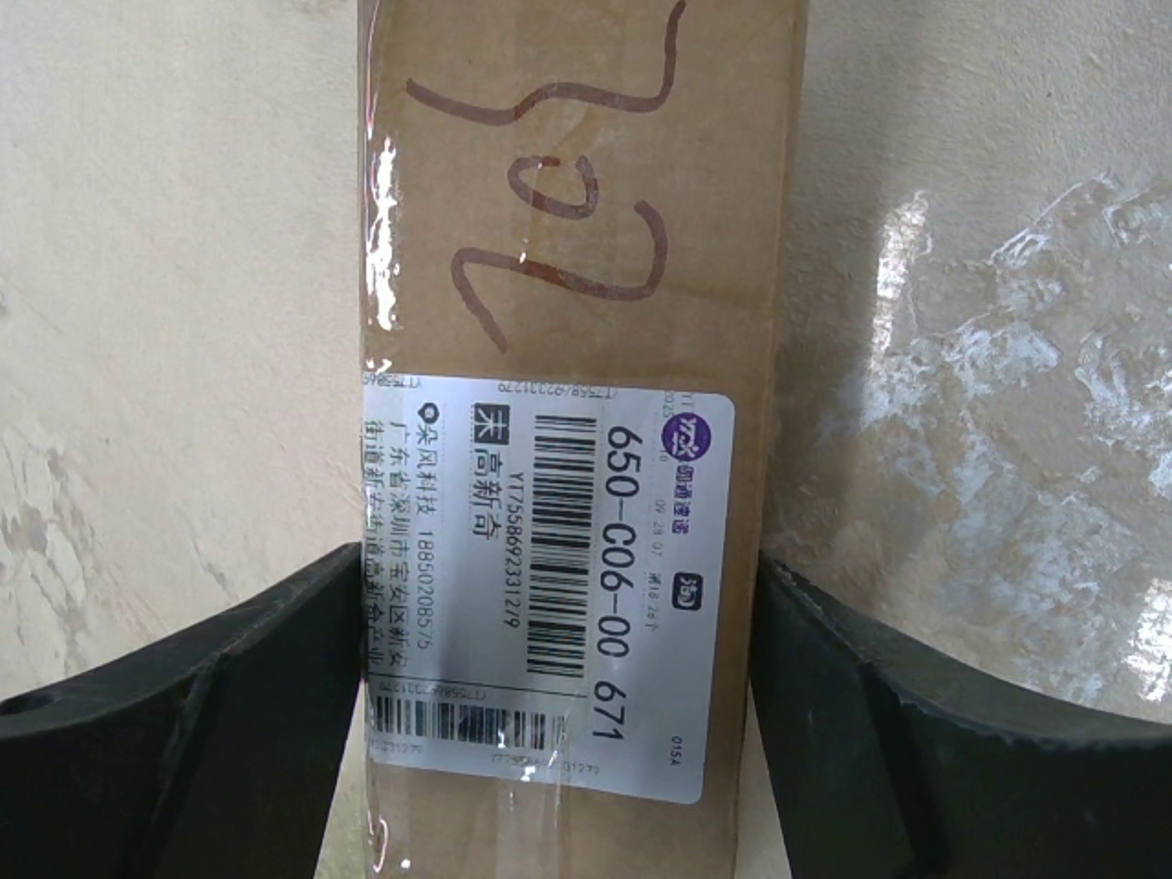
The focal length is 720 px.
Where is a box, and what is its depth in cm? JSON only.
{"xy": [575, 163], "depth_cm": 11.4}
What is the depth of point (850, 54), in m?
0.163
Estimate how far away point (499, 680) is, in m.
0.130
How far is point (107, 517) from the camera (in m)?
0.334
